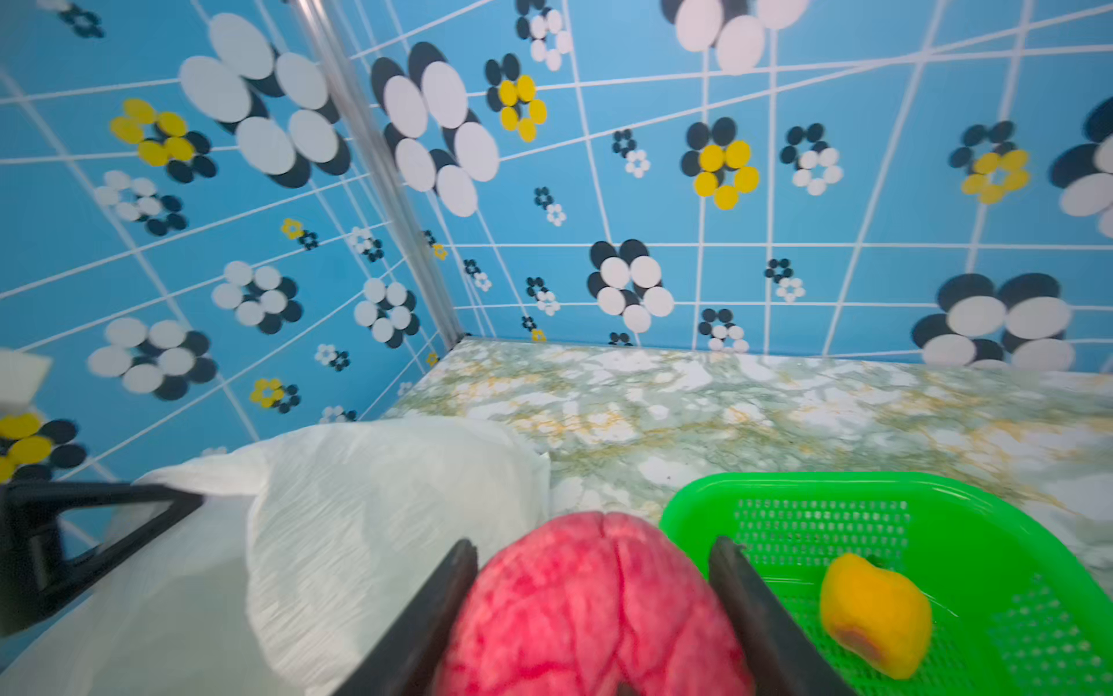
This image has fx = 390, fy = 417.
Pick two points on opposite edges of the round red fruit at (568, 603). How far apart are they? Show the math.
Actual span ~ 4.8 cm
Opposite edges: (463, 603), (722, 603)
Span in the image = 722 - 463 = 259 px
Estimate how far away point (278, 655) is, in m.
0.212
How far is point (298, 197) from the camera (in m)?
0.657
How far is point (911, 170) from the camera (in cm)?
45.9
